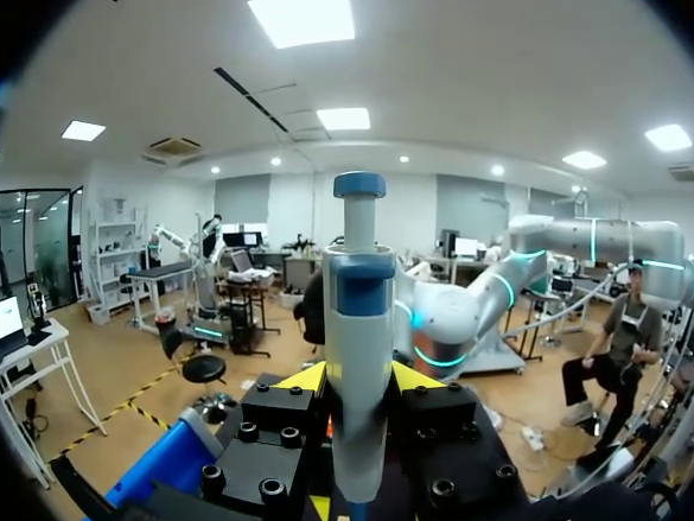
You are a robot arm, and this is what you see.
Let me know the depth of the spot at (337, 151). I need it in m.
Approx. 3.83 metres

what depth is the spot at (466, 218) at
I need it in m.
Approx. 5.05 metres

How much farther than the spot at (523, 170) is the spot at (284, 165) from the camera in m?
Approx. 1.04 metres

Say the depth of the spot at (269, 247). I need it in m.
Approx. 5.50 metres

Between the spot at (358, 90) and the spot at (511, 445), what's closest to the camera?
The spot at (511, 445)

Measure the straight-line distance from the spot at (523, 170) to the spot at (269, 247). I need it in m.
Approx. 5.51 metres

